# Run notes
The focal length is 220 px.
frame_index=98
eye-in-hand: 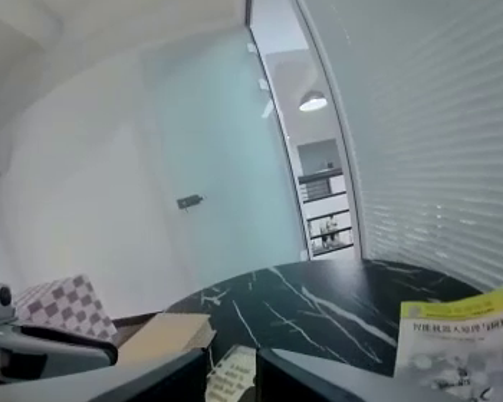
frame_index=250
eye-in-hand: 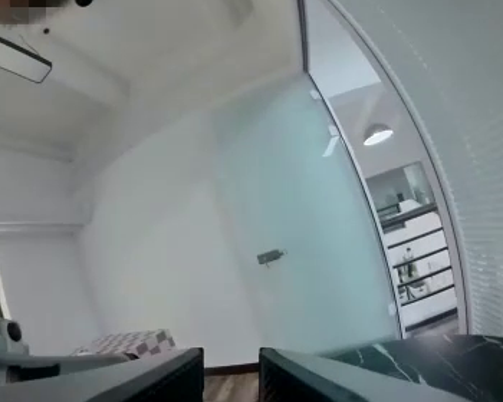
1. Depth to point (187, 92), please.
2.0 m.
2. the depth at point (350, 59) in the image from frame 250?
1.6 m.
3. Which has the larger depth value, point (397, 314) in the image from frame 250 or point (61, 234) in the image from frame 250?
Point (61, 234) in the image from frame 250.
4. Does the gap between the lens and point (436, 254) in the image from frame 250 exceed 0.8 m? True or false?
True.
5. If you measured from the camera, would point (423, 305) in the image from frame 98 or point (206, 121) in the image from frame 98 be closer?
Point (423, 305) in the image from frame 98.
